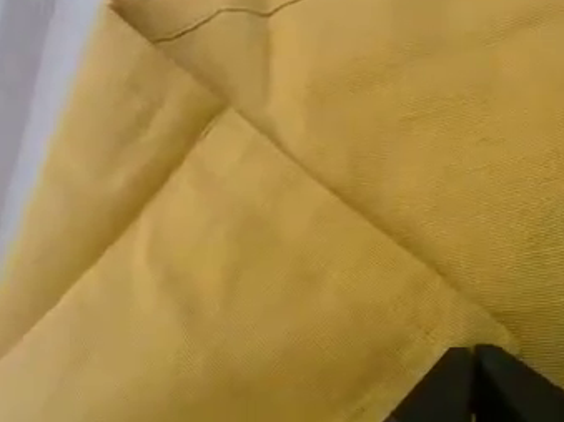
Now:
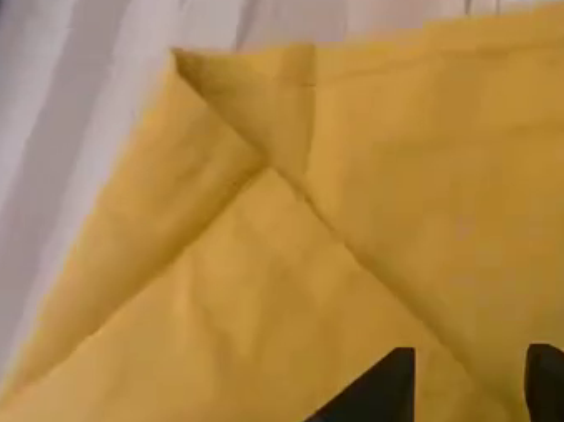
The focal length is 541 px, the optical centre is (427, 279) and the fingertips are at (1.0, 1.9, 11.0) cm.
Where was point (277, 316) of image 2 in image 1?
[248, 266]
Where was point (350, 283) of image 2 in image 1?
[326, 221]
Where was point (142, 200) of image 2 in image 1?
[91, 159]
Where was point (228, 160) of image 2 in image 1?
[181, 106]
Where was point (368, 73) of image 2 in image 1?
out of view
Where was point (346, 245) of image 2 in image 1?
[319, 181]
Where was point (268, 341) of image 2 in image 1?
[241, 294]
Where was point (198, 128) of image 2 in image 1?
[145, 74]
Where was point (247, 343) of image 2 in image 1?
[217, 299]
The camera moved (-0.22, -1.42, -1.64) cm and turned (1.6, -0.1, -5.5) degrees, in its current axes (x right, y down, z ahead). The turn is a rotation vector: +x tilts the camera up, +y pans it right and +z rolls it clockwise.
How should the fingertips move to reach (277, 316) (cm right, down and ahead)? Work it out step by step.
In image 1: (248, 266)
Lens distortion: small
Without the rotation = (248, 266) rotated by (-1.6, 0.1, 5.5) degrees = (251, 264)
Disparity in y = 264 - 316 = -52 px
Pixels from centre = 264 - 279 = -15 px
Depth = (focal length * move down - pixels from centre * move ahead) / disparity = (541 * (-1.42) - (-15) * (-1.64)) / (-52) = (-768.22 - 24.6) / (-52) = -792.82 / (-52) = 15.2 cm
Right of the camera = (x - centre x) * depth / focal length = (277 - 427) * 15.2 / 541 = -4.2 cm
Down from the camera = (y - centre y) * depth / focal length = (316 - 279) * 15.2 / 541 = 1.0 cm
From the fingertips = (right, down, depth) - fingertips = (-4.2, 1.0, 15.2) - (1.0, 1.9, 11.0) = (-5.2, -0.9, 4.2) cm
Would the fingertips close on that exact spot? no
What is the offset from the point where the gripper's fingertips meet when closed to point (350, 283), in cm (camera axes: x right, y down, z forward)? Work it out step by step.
In image 1: (326, 221)
Lens distortion: small
Without the rotation = (326, 221) rotated by (-1.6, 0.1, 5.5) degrees = (333, 227)
Disparity in y = 227 - 283 = -56 px
Pixels from centre = 227 - 279 = -52 px
Depth = (focal length * move down - pixels from centre * move ahead) / disparity = (541 * (-1.42) - (-52) * (-1.64)) / (-56) = (-768.22 - 85.28) / (-56) = -853.5 / (-56) = 15.2 cm
Right of the camera = (x - centre x) * depth / focal length = (350 - 427) * 15.2 / 541 = -2.2 cm
Down from the camera = (y - centre y) * depth / focal length = (283 - 279) * 15.2 / 541 = 0.1 cm
From the fingertips = (right, down, depth) - fingertips = (-2.2, 0.1, 15.2) - (1.0, 1.9, 11.0) = (-3.2, -1.8, 4.2) cm
Would the fingertips close on that exact spot? no
